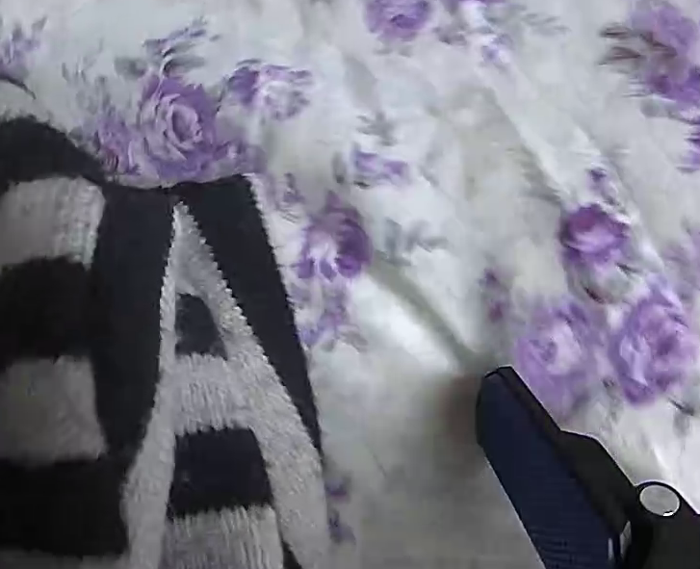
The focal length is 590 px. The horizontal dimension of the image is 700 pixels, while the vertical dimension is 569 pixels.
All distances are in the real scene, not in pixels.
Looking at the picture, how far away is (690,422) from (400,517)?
0.06 meters

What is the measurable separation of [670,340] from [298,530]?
82 millimetres

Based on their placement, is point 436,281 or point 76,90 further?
point 76,90

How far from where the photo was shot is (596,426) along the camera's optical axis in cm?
10.7

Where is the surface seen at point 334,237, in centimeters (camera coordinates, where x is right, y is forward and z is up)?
(-0.3, 13.1, 1.0)

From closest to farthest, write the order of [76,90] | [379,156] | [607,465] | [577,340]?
[607,465]
[577,340]
[379,156]
[76,90]

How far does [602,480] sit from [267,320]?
73 millimetres

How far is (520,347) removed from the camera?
0.377 ft

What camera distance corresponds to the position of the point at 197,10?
14.9cm

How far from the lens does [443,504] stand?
11.2cm

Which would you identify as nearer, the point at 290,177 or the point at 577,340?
the point at 577,340

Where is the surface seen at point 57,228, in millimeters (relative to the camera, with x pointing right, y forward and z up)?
(-48, 88, 8)

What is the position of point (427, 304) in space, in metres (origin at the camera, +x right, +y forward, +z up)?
(0.016, 0.123, -0.004)

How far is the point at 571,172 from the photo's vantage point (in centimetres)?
12.2

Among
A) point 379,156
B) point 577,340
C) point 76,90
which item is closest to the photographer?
point 577,340

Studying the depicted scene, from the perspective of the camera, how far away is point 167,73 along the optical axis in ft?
0.49

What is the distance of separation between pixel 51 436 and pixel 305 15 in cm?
11.9

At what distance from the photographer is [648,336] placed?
109 mm

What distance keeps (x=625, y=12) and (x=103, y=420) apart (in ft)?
0.49

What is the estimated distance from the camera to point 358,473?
0.12 metres

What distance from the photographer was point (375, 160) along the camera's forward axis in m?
0.13

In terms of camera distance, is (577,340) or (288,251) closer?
(577,340)
